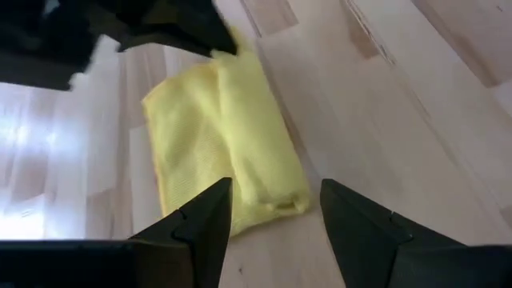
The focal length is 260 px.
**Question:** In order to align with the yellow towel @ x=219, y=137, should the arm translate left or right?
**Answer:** left

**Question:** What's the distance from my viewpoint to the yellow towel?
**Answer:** approximately 19.0 centimeters

